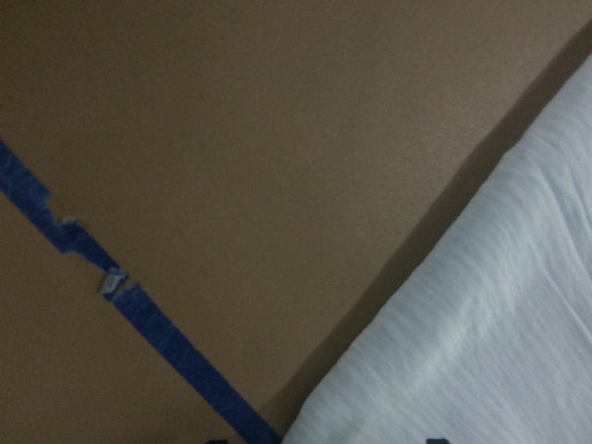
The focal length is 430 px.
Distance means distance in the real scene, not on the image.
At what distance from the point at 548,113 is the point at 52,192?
20.3 centimetres

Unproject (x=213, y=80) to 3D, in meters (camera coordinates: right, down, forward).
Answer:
(-0.028, -0.049, 0.146)

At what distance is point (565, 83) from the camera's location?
7.73 inches

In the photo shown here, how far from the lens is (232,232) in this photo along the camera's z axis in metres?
0.153

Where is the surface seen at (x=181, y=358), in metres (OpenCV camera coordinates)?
(-0.040, 0.047, 0.152)

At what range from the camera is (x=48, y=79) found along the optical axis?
0.425ft

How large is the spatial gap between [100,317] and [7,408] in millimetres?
39

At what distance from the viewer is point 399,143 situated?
171 millimetres

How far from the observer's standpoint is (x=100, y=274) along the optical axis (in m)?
0.140

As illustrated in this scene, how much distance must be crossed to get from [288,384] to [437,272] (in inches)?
3.01

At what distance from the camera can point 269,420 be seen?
0.165 metres

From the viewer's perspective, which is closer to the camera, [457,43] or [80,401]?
[80,401]

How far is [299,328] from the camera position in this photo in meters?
0.165

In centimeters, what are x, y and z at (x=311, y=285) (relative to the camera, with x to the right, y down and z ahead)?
(0.6, 2.3, 16.5)

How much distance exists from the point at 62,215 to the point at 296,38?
99 millimetres

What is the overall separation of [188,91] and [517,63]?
0.463ft

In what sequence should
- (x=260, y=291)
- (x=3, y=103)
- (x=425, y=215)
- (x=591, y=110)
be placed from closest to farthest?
(x=3, y=103), (x=260, y=291), (x=425, y=215), (x=591, y=110)

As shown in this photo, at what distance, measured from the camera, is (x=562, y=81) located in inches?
7.71

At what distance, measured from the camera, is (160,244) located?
0.477ft

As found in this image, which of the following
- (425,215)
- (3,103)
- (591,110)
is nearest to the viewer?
(3,103)

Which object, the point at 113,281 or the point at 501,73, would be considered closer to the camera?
the point at 113,281

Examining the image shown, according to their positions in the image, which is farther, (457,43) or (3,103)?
(457,43)

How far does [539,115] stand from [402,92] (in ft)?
0.234
